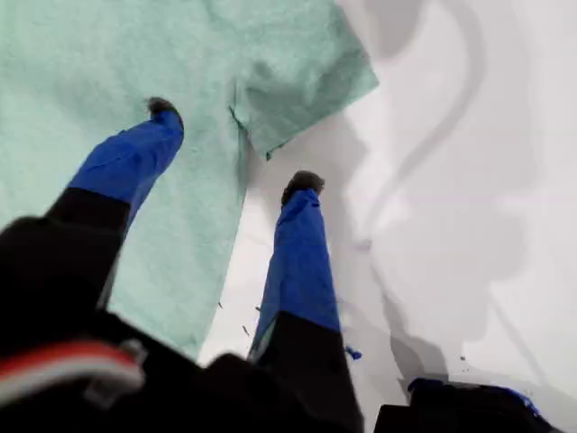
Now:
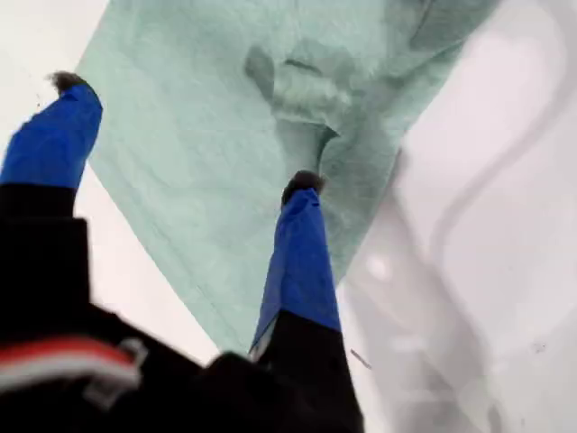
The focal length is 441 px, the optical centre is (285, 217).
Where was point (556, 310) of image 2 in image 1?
[391, 193]
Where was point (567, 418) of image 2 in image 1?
[439, 281]
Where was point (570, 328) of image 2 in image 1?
[406, 204]
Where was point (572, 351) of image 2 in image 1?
[416, 222]
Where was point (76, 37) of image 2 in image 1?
out of view
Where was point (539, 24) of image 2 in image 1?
out of view
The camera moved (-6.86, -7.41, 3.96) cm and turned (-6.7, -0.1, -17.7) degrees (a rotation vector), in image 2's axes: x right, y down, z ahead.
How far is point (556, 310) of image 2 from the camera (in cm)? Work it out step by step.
Match in image 1: (391, 193)
Lens distortion: small
Without the rotation = (391, 193) rotated by (6.7, 0.1, 17.7) degrees = (403, 176)
Shift in x = 403 - 556 = -153 px
Pixels from centre = 403 - 285 = 118 px
Depth = (focal length * move right - pixels from centre * move ahead) / shift = (441 * (-6.86) - 118 * 3.96) / (-153) = (-3025.26 - 467.28) / (-153) = -3492.54 / (-153) = 22.8 cm
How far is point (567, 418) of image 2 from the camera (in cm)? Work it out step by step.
Match in image 1: (439, 281)
Lens distortion: small
Without the rotation = (439, 281) rotated by (6.7, 0.1, 17.7) degrees = (419, 273)
Shift in x = 419 - 567 = -148 px
Pixels from centre = 419 - 285 = 134 px
Depth = (focal length * move right - pixels from centre * move ahead) / shift = (441 * (-6.86) - 134 * 3.96) / (-148) = (-3025.26 - 530.64) / (-148) = -3555.9 / (-148) = 24.0 cm
